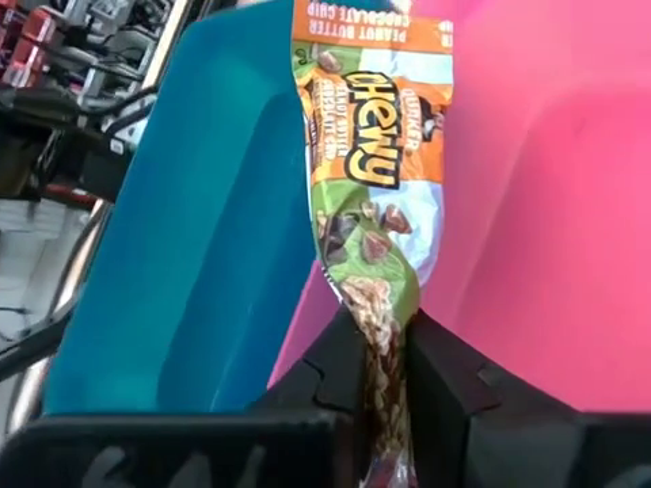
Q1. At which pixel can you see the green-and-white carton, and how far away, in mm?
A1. No green-and-white carton in view, so I can't say.

